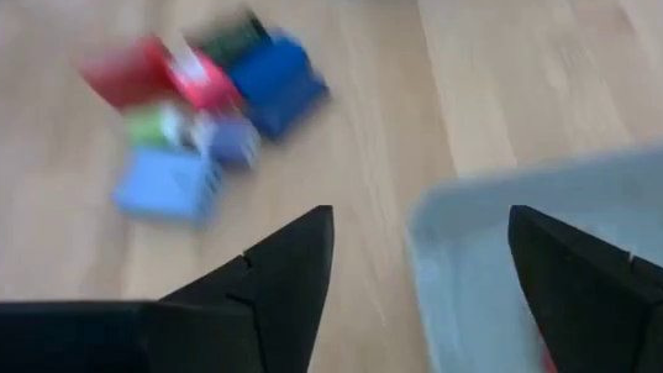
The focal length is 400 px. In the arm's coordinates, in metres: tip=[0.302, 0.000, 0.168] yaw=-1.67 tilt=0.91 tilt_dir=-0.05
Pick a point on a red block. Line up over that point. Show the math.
Red block: at (126, 75)
Spot straight below the gripper: (413, 321)
Gap right in the picture ≈ -0.207 m
Gap up in the picture ≈ 0.160 m
Picture right, in the arm's axes = (cos(yaw), sin(yaw)) = (cos(-1.67), sin(-1.67)) = (-0.099, -0.995)
Picture up, in the arm's axes = (-sin(yaw), cos(yaw)) = (0.995, -0.099)
Move = gap right * picture right + gap up * picture up = -0.207 * (-0.099, -0.995) + 0.160 * (0.995, -0.099) = (0.180, 0.190) m
New position = tip + move = (0.302, 0.000) + (0.180, 0.190) = (0.482, 0.190) m
Distance to move = sqrt(0.180^2 + 0.190^2) = 0.262 m
Lined up to begin with (within 0.02 m)? 0.262 >= 0.02, so no
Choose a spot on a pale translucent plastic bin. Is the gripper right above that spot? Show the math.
Pale translucent plastic bin: at (656, 199)
Spot straight below the gripper: (413, 321)
Gap right in the picture ≈ 0.170 m
Gap up in the picture ≈ 0.075 m
Picture right, in the arm's axes = (cos(yaw), sin(yaw)) = (cos(-1.67), sin(-1.67)) = (-0.099, -0.995)
Picture up, in the arm's axes = (-sin(yaw), cos(yaw)) = (0.995, -0.099)
Move = gap right * picture right + gap up * picture up = 0.170 * (-0.099, -0.995) + 0.075 * (0.995, -0.099) = (0.058, -0.177) m
New position = tip + move = (0.302, 0.000) + (0.058, -0.177) = (0.360, -0.177) m
Distance to move = sqrt(0.058^2 + (-0.177)^2) = 0.186 m
Lined up (within 0.02 m)? 0.186 >= 0.02, so no
